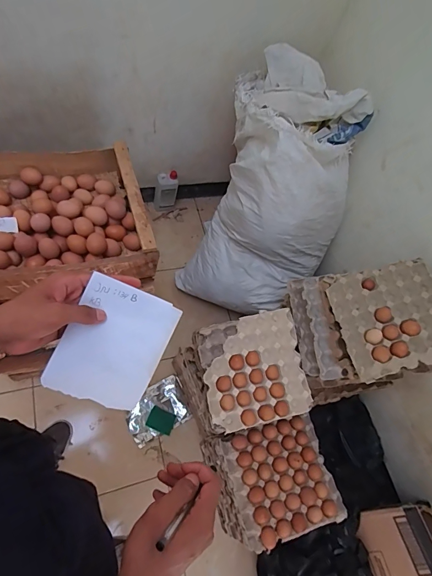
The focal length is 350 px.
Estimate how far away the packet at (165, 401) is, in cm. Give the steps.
Endpoints: (128, 428), (182, 395)
Actual span ≈ 24.5 cm
Span in the image = √((182 − 128)² + (428 − 395)²) = 63 px
Depth = focal length × actual span ÷ span in the image = 350 × 24.5 ÷ 63 = 136.1 cm
